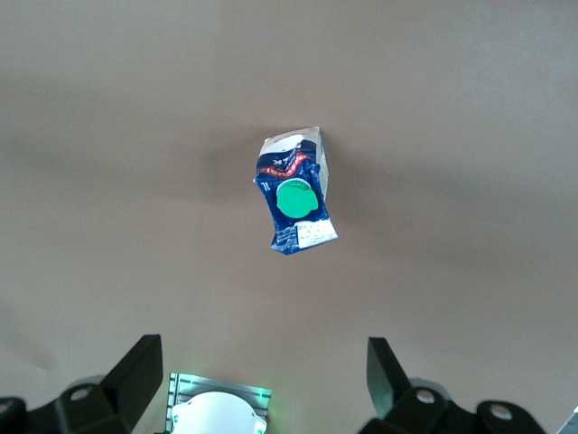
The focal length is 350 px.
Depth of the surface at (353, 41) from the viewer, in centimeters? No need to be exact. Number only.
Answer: 42
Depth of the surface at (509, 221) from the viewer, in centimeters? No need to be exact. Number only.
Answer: 51
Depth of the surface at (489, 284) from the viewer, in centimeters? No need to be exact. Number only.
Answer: 55
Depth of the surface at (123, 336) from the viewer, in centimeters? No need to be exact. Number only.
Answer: 62
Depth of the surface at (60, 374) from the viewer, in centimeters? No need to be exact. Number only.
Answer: 67
